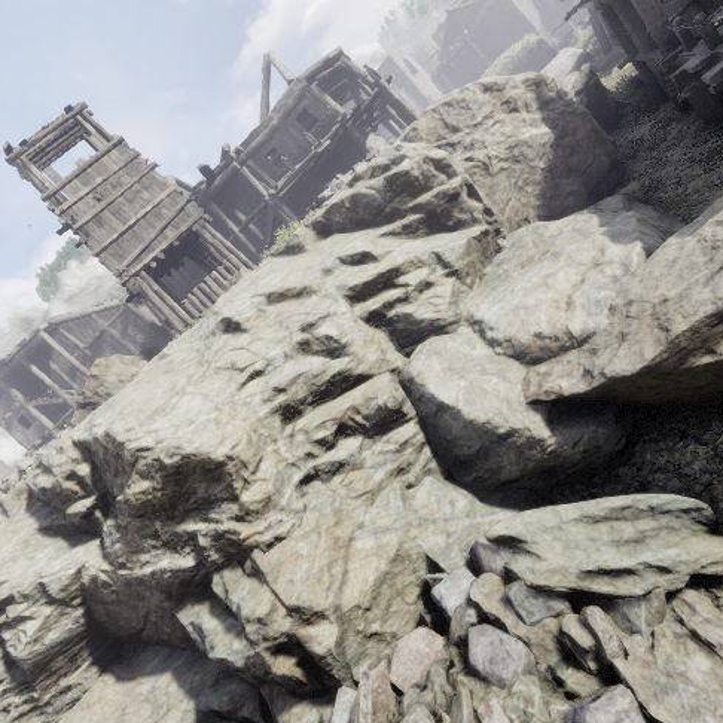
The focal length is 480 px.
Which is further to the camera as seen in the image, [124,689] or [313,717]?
[124,689]

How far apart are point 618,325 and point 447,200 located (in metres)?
5.90

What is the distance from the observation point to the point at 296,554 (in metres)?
7.33

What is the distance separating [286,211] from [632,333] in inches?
708

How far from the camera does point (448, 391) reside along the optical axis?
8.52 m

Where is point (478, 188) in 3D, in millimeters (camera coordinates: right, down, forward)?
(3233, -4903, 13303)

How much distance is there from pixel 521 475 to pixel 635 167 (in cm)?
1186

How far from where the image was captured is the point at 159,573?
26.3 feet

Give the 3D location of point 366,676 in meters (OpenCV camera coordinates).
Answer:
(0.04, 3.97, 6.33)

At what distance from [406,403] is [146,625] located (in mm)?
6418

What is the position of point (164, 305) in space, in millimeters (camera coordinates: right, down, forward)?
(-6926, -1992, 16129)

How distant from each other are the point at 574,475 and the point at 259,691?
609cm

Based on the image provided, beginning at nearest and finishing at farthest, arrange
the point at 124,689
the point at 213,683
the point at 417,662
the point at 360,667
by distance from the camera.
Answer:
1. the point at 417,662
2. the point at 360,667
3. the point at 213,683
4. the point at 124,689

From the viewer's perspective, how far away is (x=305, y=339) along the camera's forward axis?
30.0 ft

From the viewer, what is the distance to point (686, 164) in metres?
12.7

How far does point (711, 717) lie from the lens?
4.65m

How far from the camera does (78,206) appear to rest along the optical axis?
50.1ft

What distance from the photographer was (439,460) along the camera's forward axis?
28.9 feet

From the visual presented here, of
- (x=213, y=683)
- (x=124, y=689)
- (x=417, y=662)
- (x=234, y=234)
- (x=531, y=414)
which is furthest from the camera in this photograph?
(x=234, y=234)

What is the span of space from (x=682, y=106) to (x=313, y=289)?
13538 millimetres

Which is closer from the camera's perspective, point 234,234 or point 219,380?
point 219,380

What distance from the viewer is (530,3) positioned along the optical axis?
154 feet

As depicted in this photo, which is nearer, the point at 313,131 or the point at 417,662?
the point at 417,662
